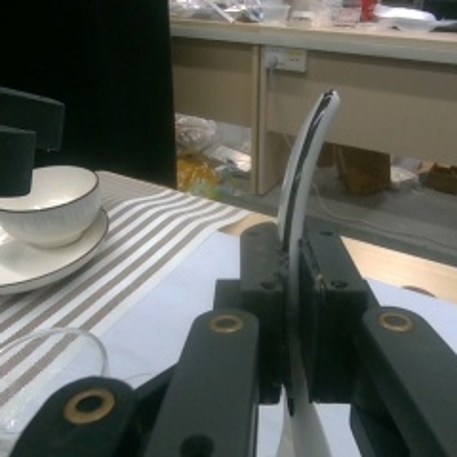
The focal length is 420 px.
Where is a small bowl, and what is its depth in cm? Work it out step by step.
Position in the image: (46, 216)
Edges: (8, 232), (98, 179)
Apparent size = √((98 − 8)² + (232 − 179)²) = 104 px
Real size ≈ 10.9 cm
Depth = focal length × real size / apparent size = 420 × 10.9 / 104 = 44.0 cm
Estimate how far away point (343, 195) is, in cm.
204.9
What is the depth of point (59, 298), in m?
0.41
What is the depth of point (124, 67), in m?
1.24
